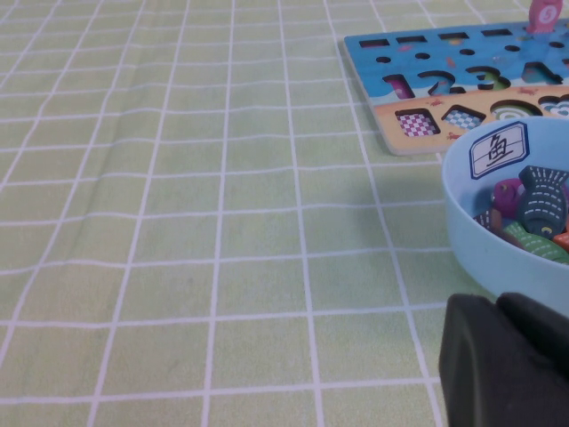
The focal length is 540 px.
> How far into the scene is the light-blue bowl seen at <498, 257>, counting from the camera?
9.4 inches
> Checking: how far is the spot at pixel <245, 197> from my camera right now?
12.9 inches
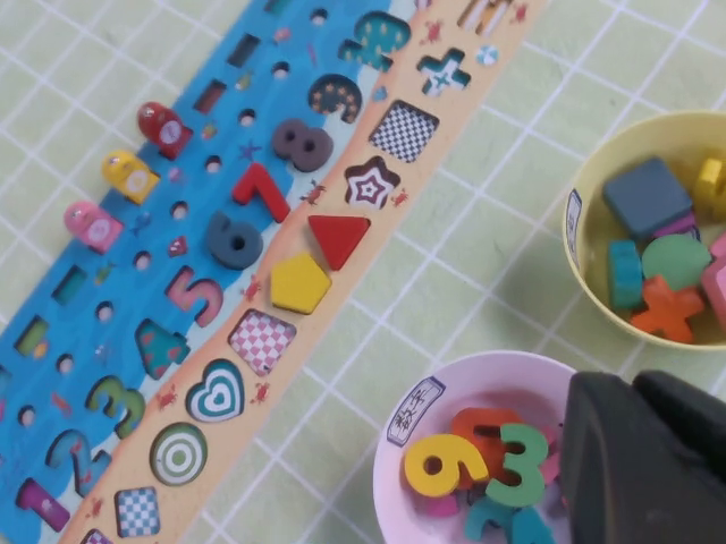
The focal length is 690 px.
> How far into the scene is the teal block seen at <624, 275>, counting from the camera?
13.3 inches
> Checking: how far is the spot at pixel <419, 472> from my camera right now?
13.1 inches
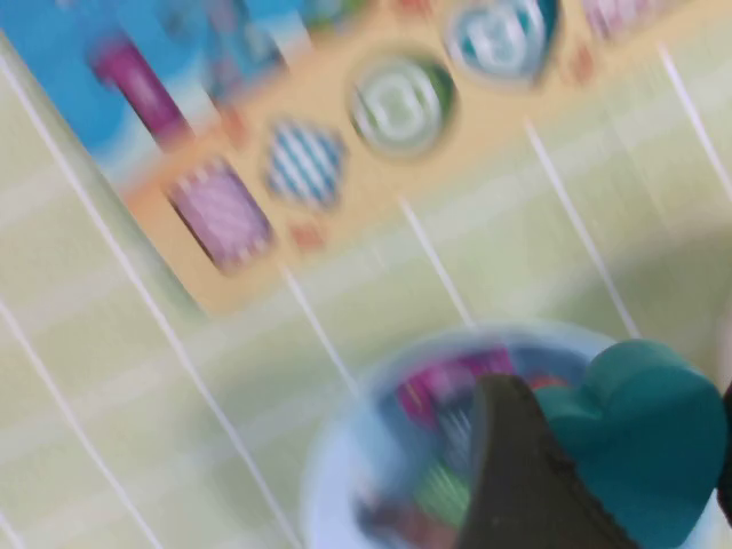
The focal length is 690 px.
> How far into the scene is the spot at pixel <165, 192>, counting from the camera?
9.4 inches
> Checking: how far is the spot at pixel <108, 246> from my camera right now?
9.7 inches
